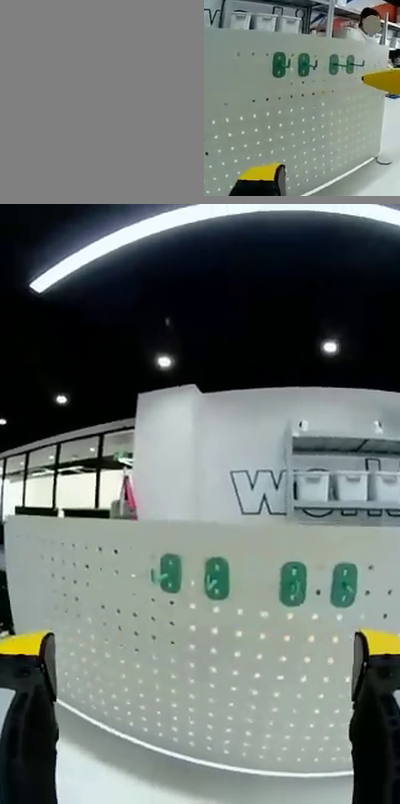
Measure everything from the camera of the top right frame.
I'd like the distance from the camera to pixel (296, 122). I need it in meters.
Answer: ~0.375 m
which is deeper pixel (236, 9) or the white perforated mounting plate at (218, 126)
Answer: pixel (236, 9)
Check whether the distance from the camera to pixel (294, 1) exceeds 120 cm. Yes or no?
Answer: yes
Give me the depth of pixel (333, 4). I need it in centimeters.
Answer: ~242.6 cm
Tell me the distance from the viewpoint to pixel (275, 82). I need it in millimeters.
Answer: ~333 mm
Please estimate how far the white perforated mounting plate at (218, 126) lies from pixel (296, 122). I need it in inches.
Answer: ~6.1 in
